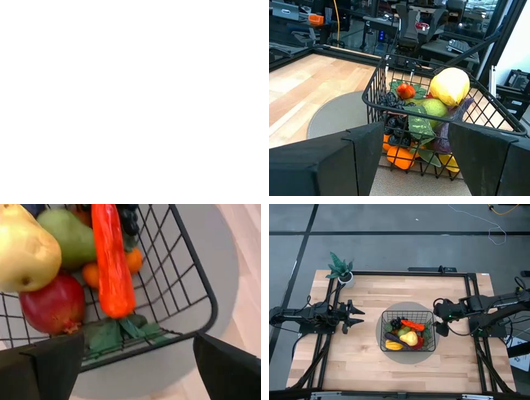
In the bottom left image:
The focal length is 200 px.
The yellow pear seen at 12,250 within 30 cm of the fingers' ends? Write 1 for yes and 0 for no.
1

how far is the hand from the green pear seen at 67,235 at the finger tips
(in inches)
6.8 in

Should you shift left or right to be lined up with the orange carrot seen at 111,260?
Left

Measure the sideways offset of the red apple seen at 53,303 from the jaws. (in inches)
Left 3.3 in

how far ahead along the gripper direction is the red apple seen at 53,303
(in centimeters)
12.2 cm

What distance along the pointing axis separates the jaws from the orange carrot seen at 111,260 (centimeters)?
12.7 cm

